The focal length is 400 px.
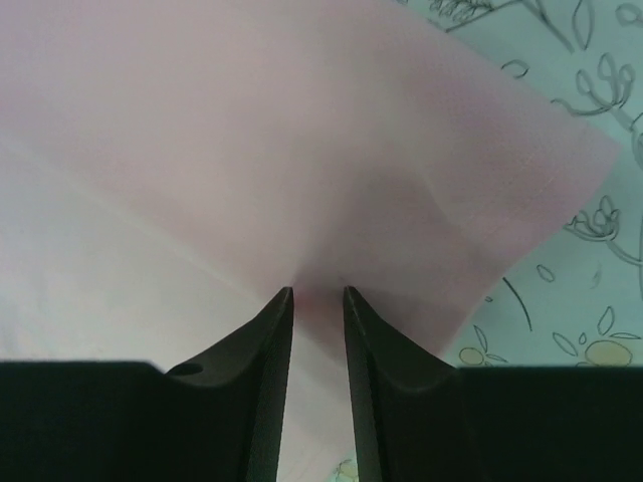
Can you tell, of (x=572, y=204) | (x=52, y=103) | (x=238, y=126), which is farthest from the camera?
(x=52, y=103)

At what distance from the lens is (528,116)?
0.11m

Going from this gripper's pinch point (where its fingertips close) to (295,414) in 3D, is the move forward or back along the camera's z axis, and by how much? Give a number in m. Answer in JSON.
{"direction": "forward", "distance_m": 0.043}

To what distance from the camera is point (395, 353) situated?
0.280 feet

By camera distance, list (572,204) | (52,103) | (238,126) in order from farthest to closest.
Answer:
(52,103)
(238,126)
(572,204)

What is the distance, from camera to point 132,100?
0.490 feet

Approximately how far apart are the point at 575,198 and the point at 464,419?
4.00 inches

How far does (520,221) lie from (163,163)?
5.18 inches

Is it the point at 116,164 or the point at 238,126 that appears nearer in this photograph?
the point at 238,126

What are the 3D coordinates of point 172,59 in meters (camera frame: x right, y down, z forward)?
(-0.052, -0.065, 0.137)

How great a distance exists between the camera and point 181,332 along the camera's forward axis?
19.6 centimetres

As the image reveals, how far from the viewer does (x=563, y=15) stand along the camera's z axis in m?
0.10

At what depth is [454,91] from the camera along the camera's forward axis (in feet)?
0.36

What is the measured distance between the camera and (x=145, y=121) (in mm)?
151

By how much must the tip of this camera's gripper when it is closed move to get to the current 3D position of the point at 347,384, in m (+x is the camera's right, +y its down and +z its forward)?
(0.012, 0.041, 0.022)

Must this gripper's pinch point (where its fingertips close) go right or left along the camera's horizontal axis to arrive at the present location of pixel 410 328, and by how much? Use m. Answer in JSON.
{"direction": "right", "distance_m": 0.035}

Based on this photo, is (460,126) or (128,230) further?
(128,230)

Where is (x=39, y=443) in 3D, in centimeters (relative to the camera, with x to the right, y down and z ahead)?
(-2.2, 1.5, 3.0)

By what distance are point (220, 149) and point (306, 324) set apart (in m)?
0.08

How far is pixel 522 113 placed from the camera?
10.8 cm

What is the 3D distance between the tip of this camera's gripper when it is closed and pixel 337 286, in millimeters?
8

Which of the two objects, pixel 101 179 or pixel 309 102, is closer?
pixel 309 102

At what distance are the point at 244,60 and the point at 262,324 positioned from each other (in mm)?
85

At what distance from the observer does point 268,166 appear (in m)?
0.14

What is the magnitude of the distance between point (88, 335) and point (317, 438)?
0.14 m

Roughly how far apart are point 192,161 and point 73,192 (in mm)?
72

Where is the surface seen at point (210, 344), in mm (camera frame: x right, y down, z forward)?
(-54, 49, 192)
